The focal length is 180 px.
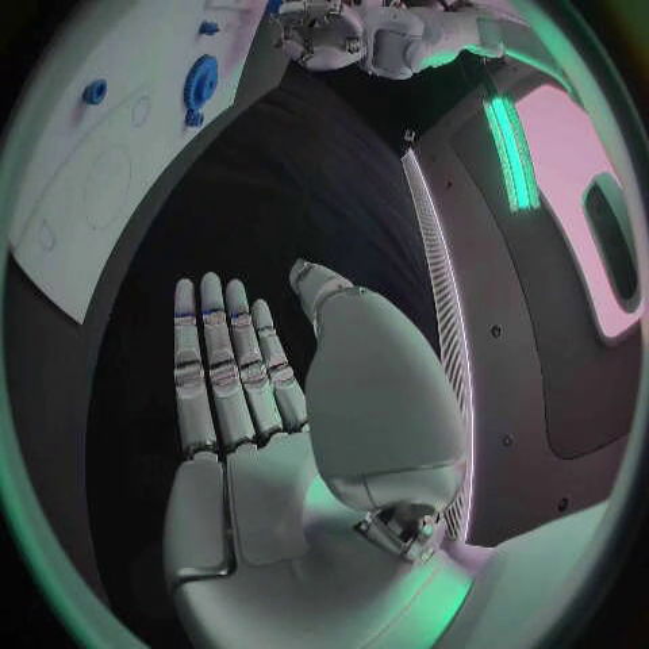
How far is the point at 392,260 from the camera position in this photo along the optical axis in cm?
101.6

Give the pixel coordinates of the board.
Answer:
(81, 189)

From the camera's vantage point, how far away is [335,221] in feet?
2.66

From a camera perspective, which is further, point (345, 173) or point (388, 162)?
point (388, 162)

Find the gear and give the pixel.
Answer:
[200,84]

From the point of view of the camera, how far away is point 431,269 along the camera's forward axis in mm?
1311

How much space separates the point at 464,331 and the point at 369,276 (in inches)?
34.40

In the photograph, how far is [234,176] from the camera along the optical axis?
0.57 meters

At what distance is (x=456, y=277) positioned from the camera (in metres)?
1.22

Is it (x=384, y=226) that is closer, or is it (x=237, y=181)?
(x=237, y=181)

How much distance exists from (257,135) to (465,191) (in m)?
1.79

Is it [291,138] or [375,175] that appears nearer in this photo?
[291,138]

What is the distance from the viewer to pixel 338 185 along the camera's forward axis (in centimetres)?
90.1

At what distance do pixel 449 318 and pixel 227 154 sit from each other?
1.53 metres

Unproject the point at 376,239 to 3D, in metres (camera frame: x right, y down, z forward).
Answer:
(0.324, -0.382, 0.969)

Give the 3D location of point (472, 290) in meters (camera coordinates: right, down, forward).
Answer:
(1.157, -0.205, 1.088)

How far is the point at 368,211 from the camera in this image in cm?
100.5

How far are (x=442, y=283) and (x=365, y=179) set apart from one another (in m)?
0.87

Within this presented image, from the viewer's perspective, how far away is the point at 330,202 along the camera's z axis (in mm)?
824
